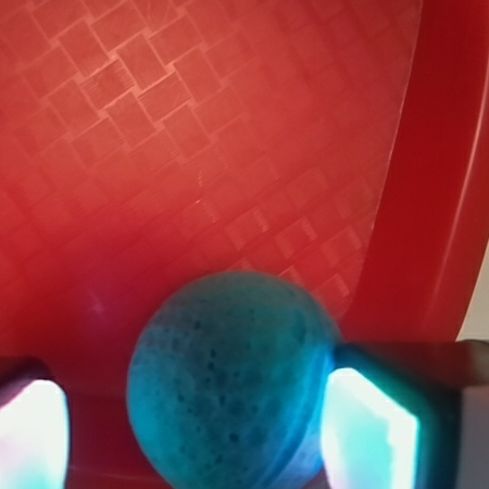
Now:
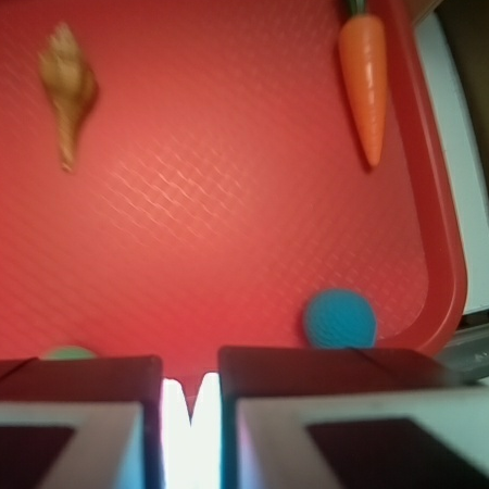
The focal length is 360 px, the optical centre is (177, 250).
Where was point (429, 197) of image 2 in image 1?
[481, 114]
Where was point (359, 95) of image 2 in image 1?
out of view
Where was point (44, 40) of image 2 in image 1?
out of view
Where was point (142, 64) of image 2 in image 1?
out of view
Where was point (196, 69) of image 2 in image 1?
out of view
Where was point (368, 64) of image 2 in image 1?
out of view
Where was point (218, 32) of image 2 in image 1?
out of view
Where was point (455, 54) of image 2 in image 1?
out of view
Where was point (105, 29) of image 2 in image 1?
out of view
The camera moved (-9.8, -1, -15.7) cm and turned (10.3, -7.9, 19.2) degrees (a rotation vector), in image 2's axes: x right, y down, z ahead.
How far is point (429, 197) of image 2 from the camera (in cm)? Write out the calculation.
Match in image 1: (481, 114)
Lens distortion: too large to triangulate
Depth ≈ 23.9 cm
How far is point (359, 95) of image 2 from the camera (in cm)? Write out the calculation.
Match in image 1: out of view, so can't triangulate
Depth ≈ 23.3 cm
